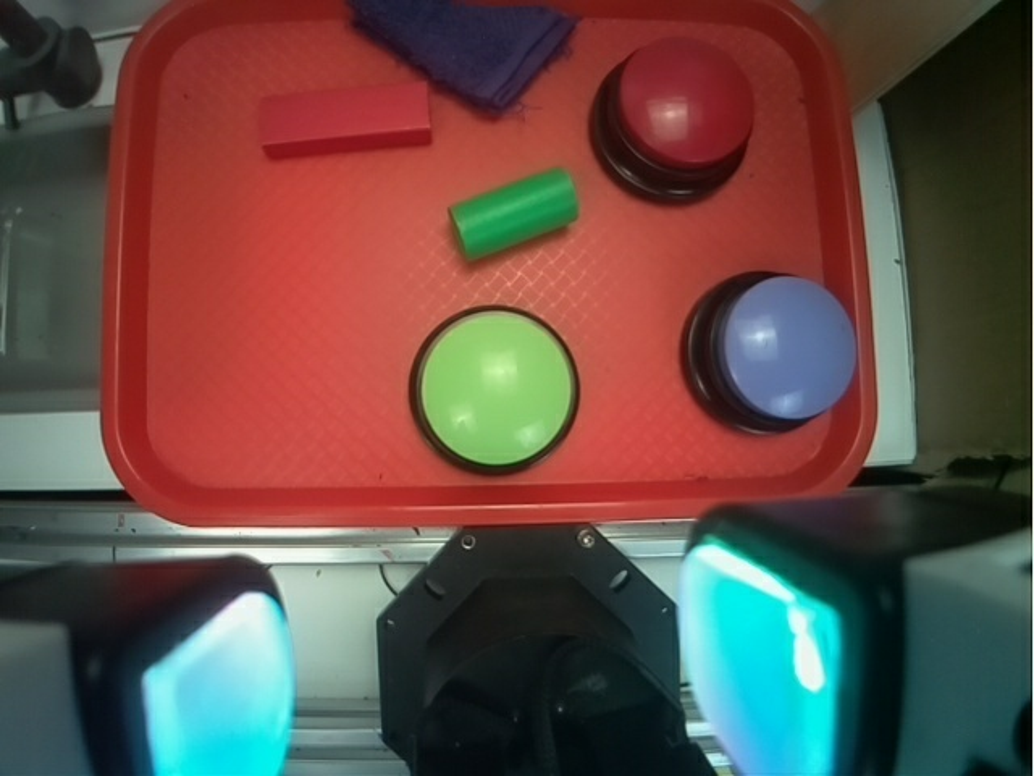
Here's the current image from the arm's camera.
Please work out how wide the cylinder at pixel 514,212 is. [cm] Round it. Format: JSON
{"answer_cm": 3}
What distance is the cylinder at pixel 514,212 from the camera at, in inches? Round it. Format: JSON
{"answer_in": 10}
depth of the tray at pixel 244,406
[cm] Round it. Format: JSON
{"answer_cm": 28}
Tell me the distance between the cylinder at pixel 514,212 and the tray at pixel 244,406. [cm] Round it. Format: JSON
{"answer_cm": 17}
